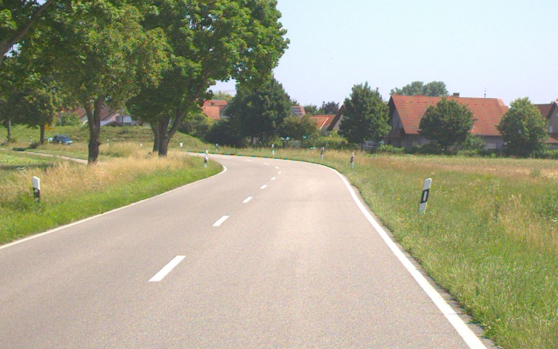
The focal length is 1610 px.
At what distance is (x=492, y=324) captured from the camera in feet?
44.8

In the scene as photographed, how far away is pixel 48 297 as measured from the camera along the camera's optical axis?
15.8m

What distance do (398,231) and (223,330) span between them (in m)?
14.6

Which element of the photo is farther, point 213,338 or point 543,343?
point 213,338

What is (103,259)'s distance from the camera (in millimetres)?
21083

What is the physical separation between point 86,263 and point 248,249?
11.8 feet

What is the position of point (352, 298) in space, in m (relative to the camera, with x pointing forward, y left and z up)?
(15.93, -0.73, -1.22)

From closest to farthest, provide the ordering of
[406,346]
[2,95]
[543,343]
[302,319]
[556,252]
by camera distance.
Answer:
[543,343] < [406,346] < [302,319] < [556,252] < [2,95]

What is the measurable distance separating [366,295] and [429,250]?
5.67 m

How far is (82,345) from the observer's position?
12.2 metres

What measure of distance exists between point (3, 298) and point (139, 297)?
1.34m

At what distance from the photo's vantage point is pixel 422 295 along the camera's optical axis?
16290 mm

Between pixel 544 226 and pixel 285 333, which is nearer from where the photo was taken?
pixel 285 333

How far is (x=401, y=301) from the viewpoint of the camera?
15651 mm

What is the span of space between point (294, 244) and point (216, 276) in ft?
19.4

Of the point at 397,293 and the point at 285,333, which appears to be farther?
the point at 397,293

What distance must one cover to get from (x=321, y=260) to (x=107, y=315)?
22.6 ft

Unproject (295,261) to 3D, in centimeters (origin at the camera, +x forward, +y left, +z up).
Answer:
(2043, -21, -110)

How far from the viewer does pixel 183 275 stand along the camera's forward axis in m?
18.5

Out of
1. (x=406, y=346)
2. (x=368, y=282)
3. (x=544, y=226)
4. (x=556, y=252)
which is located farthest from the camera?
(x=544, y=226)

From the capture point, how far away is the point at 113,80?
63.4 m

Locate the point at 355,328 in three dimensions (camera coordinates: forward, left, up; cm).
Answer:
(1340, -63, -127)

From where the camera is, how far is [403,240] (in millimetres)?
25337
